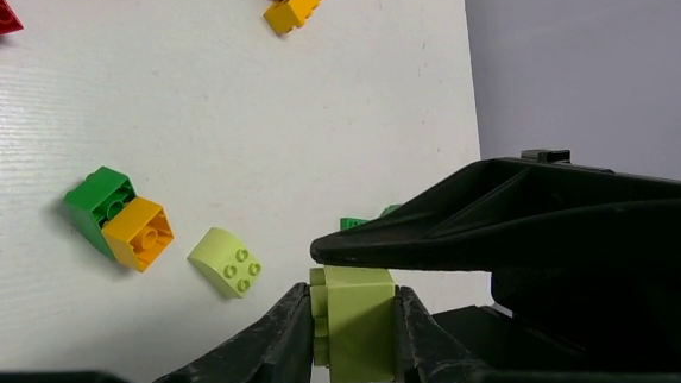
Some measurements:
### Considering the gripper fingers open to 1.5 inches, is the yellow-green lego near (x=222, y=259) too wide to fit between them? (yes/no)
yes

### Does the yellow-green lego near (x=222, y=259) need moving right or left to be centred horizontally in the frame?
right

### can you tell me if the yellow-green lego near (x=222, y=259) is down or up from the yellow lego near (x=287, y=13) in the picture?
down

